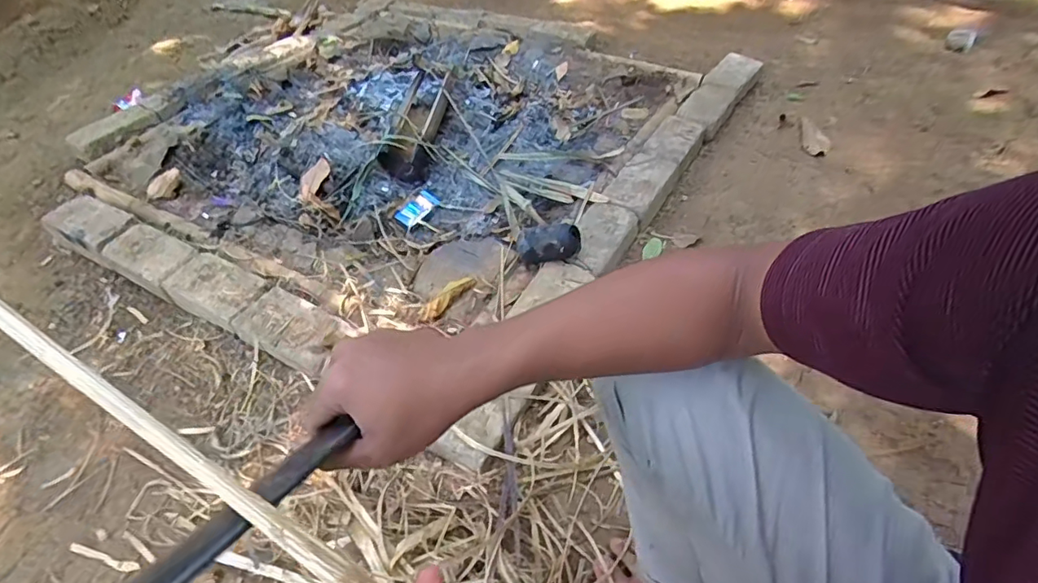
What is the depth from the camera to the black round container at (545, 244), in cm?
101.2
